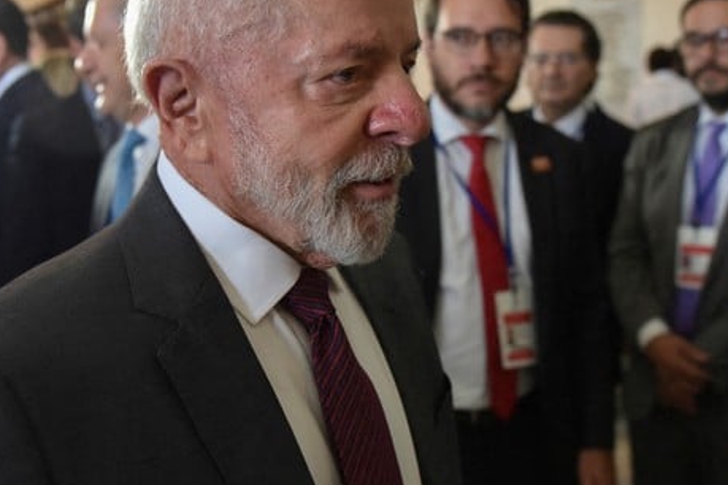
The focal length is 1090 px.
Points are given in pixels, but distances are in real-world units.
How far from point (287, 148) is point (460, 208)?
1.45 metres

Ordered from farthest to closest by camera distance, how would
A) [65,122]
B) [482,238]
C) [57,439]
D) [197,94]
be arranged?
1. [65,122]
2. [482,238]
3. [197,94]
4. [57,439]

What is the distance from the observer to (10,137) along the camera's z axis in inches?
141

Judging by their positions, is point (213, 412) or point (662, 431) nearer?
point (213, 412)

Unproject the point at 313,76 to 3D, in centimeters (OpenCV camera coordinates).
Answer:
(-5, -15, 101)

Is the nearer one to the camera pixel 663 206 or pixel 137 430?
pixel 137 430

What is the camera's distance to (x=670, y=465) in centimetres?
310

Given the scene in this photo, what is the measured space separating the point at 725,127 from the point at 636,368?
2.34 ft

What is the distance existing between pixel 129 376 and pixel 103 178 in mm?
1909

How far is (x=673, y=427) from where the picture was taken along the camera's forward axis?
3086 mm

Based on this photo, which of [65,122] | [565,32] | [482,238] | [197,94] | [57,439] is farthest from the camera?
[565,32]

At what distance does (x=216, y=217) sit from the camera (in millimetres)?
1069

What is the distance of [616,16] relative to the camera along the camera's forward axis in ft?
33.8

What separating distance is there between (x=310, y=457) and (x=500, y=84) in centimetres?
152

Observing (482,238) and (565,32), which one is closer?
(482,238)

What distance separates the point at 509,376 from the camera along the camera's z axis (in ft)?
8.06

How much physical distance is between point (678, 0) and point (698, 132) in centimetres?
728

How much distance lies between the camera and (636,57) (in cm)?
1020

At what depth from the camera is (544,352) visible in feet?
8.12

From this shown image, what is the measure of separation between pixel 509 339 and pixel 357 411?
1422mm

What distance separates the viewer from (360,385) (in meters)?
1.09

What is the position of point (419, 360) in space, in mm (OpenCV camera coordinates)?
(65, 140, 1292)

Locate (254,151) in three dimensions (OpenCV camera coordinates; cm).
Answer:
(-10, -9, 103)
